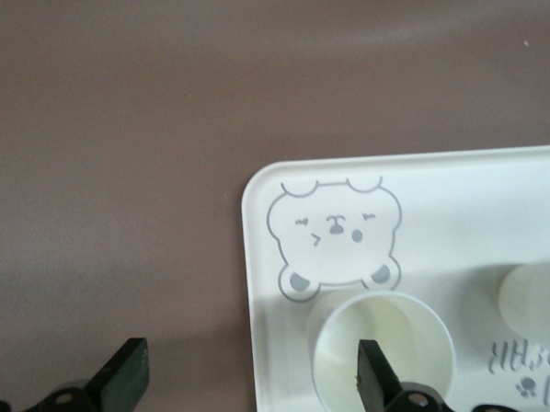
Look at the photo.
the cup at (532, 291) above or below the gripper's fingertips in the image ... above
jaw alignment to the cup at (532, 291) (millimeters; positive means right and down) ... (186, -10)
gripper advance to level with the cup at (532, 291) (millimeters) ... 78
